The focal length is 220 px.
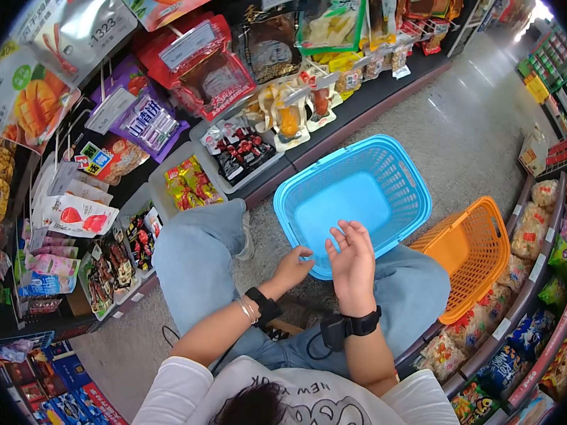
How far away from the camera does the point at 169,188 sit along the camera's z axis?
2.505ft

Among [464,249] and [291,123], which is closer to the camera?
[291,123]

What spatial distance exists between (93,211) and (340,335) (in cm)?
58.7

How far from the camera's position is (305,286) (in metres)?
0.807

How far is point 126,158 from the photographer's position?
1.333 ft

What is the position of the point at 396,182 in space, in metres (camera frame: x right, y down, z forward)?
(0.397, -0.105, 0.691)

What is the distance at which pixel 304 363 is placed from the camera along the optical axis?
0.381 m

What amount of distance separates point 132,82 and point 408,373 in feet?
3.949

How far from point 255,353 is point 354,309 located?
271mm

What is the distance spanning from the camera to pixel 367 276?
287 mm

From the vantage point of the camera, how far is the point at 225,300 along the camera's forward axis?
395 millimetres

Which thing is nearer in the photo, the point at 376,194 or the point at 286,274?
the point at 286,274

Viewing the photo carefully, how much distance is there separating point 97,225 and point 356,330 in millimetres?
622

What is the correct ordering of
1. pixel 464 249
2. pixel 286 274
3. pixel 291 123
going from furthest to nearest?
pixel 464 249 > pixel 291 123 > pixel 286 274

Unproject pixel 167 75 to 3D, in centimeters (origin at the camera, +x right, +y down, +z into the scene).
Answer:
(-19.8, -23.1, 27.8)

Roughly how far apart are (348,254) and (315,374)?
0.221m

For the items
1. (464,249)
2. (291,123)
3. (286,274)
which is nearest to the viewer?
(286,274)

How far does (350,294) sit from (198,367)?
249mm

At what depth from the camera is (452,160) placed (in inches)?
32.01

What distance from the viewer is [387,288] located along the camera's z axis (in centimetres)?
37.3

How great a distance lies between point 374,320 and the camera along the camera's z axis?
0.286 meters

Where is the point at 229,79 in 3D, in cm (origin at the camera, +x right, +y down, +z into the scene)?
(-11.1, -27.0, 37.6)
